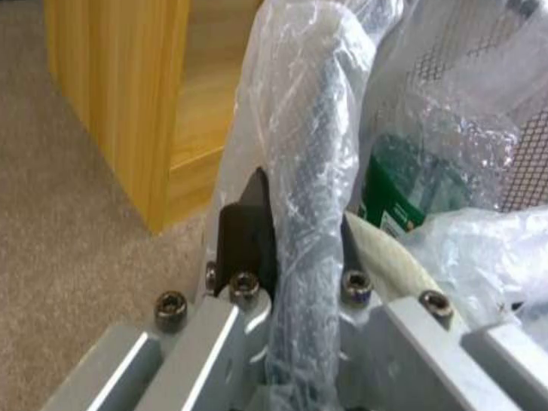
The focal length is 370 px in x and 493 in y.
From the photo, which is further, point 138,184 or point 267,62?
point 138,184

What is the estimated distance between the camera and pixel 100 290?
1.493 ft

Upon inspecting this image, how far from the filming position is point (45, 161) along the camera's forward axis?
549mm

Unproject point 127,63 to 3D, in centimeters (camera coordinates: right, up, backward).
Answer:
(-19.3, 13.9, -46.7)

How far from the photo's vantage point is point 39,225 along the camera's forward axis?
1.573ft

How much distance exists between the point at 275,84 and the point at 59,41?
24.07 inches

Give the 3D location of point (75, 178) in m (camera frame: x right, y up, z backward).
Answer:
(-0.308, 0.032, -0.548)

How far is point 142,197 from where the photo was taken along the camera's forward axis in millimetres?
529

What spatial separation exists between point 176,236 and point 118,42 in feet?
0.719

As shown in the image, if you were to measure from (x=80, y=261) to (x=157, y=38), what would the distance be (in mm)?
243

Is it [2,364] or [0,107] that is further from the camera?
[0,107]

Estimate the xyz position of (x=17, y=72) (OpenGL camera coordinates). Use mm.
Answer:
(-483, 189, -650)

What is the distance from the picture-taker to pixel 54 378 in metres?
0.378

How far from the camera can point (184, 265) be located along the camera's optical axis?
523 millimetres

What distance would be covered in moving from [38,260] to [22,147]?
18.5 centimetres

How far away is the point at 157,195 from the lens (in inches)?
19.89

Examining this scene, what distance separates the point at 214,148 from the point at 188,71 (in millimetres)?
184

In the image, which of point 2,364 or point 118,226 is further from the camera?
point 118,226

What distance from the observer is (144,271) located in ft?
1.620

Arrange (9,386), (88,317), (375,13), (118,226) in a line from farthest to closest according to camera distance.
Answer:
(118,226) → (88,317) → (9,386) → (375,13)

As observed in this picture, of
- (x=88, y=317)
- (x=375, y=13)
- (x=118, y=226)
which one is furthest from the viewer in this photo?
(x=118, y=226)

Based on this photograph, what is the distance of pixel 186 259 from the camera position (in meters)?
0.531

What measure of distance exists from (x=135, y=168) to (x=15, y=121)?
24.7 cm
